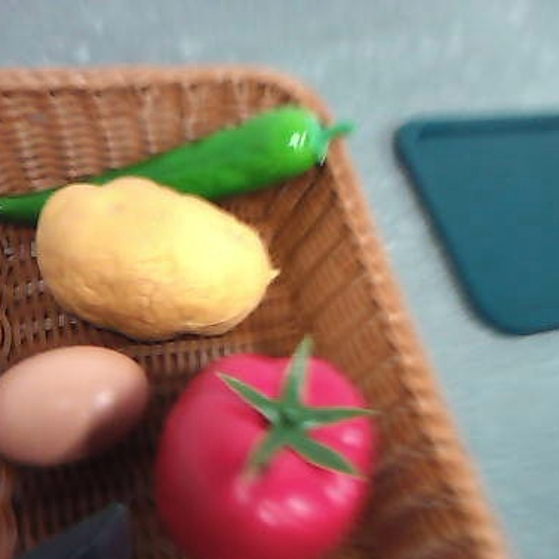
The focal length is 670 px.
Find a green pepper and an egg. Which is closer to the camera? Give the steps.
Green pepper: at (196, 166), depth: about 31.7 cm
Egg: at (64, 405), depth: about 25.0 cm
Compare the depths: 25.0 < 31.7
Answer: egg
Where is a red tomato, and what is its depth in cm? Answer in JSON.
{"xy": [266, 478], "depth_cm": 22.0}
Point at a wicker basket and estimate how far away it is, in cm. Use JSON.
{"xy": [439, 491], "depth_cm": 25.4}
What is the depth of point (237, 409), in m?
0.23
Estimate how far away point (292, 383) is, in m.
0.24
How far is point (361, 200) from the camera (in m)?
0.32
